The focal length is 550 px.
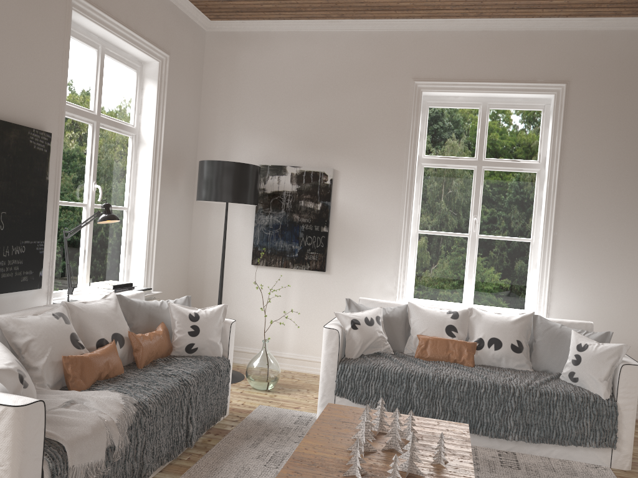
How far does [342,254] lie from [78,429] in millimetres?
2964

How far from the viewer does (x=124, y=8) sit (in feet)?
12.7

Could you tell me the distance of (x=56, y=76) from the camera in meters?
3.26

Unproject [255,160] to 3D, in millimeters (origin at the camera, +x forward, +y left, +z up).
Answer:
(5008, 573, 709)

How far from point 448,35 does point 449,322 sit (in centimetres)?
240

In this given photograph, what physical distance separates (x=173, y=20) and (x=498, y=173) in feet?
9.84

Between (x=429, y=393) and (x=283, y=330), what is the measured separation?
1.77 meters

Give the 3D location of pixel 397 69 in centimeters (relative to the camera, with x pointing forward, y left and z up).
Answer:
(471, -67, 145)

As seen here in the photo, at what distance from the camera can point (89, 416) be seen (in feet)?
7.42

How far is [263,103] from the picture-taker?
16.4ft

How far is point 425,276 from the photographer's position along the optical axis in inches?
192

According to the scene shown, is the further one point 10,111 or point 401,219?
point 401,219

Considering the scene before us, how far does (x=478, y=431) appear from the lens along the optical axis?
3.42 meters

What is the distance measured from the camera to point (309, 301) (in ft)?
16.1

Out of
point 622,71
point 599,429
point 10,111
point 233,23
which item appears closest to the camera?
point 10,111

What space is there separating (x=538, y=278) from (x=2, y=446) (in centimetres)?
391

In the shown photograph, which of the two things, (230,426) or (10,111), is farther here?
(230,426)

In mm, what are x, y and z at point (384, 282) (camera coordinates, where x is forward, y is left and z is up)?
(4749, -565, -372)

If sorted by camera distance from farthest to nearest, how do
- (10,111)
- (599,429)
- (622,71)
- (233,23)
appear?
(233,23), (622,71), (599,429), (10,111)

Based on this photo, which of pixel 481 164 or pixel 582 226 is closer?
pixel 582 226

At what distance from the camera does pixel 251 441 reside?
10.7ft

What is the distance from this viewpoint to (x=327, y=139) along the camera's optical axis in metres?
4.85

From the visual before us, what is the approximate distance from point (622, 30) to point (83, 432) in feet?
15.1
